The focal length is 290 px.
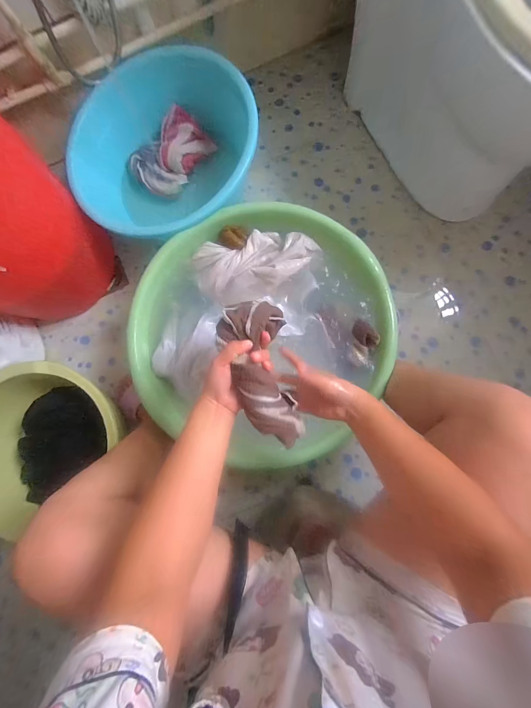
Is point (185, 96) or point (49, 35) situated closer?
point (49, 35)

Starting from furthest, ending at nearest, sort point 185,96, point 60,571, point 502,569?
point 185,96 > point 60,571 > point 502,569

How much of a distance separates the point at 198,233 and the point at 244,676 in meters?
0.707

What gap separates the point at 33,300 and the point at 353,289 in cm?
84.9

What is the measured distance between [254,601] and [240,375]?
31.1 cm

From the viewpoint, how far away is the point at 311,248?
635 mm

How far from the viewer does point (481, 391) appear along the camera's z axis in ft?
1.295

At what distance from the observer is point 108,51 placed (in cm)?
64.8

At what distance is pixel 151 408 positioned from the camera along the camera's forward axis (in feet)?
1.977

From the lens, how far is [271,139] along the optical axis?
2.816 feet

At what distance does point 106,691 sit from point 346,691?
16.6 centimetres

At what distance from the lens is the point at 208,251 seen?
2.154 feet

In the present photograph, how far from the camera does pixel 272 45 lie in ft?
2.718

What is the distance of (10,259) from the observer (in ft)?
2.332

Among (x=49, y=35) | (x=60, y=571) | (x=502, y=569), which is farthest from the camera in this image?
(x=49, y=35)

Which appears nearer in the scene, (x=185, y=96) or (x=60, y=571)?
(x=60, y=571)

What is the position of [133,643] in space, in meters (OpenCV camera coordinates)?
(-0.105, 0.230, 0.227)

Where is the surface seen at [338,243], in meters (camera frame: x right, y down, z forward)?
(0.160, -0.244, 0.628)

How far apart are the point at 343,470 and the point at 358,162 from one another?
0.913 m

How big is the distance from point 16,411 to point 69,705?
855mm

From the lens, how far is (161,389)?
24.95 inches

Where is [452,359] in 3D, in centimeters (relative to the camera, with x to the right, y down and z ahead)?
(49.9, 1.5, 76.2)

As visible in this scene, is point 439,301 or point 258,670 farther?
point 439,301
